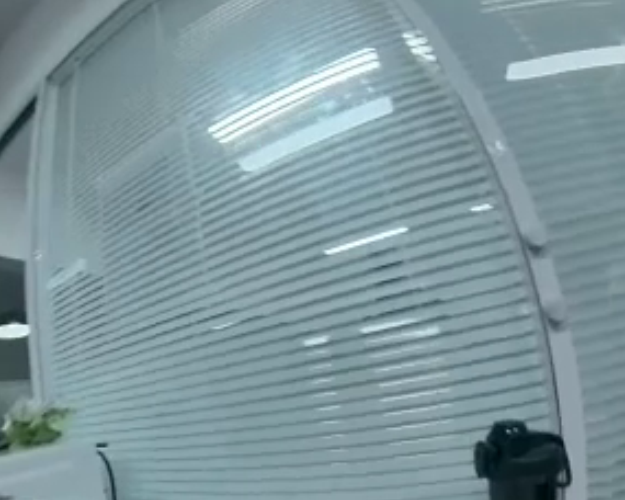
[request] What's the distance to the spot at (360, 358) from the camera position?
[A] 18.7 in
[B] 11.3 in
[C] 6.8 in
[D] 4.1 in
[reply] [A]
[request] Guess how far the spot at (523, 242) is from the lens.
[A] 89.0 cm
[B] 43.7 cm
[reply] [B]
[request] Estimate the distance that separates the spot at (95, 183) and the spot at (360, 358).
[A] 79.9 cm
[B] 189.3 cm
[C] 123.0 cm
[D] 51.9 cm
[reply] [A]
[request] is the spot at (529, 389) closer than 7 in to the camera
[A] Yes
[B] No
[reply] [B]
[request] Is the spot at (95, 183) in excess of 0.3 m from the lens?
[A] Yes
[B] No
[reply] [A]
